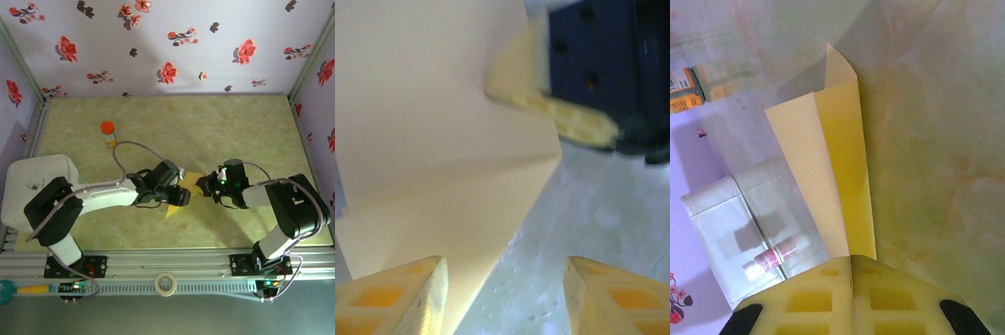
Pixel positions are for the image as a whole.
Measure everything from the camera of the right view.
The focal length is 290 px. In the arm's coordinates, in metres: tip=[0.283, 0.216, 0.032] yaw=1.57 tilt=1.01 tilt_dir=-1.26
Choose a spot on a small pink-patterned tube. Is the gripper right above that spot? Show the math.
Small pink-patterned tube: at (766, 261)
Where the gripper would land: (899, 239)
Error right in the picture ≈ -0.218 m
Error up in the picture ≈ -0.296 m
Picture right, in the arm's axes = (cos(yaw), sin(yaw)) = (cos(1.57), sin(1.57)) = (0.001, 1.000)
Picture up, in the arm's axes = (-sin(yaw), cos(yaw)) = (-1.000, 0.001)
Move = error right × picture right + error up × picture up = -0.218 × (0.001, 1.000) + (-0.296) × (-1.000, 0.001) = (0.296, -0.218) m
Target = tip + move = (0.283, 0.216) + (0.296, -0.218) = (0.579, -0.002) m
Distance to move = √(0.296² + (-0.218)²) = 0.368 m
Lined up (within 0.02 m)? 0.368 ≥ 0.02, so no
